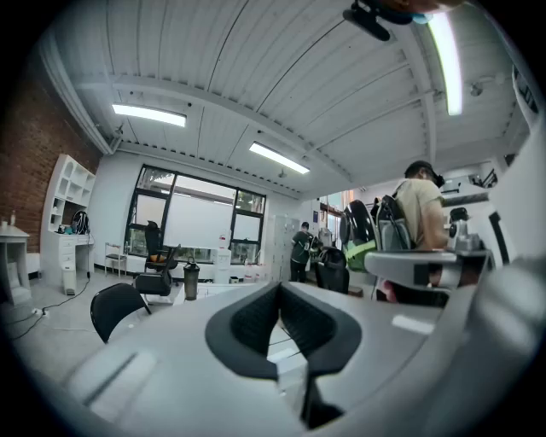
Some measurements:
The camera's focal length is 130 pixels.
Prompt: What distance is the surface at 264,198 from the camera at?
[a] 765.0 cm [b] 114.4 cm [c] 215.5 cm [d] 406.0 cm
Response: d

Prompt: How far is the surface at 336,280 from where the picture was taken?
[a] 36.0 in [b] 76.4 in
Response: a

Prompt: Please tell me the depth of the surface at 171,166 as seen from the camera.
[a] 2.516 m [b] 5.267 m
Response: a

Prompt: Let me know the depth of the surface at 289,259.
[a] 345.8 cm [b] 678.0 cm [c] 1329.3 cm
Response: a

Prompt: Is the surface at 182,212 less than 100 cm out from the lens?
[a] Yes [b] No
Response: b

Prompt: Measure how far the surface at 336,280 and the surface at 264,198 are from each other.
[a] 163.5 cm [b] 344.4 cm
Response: b

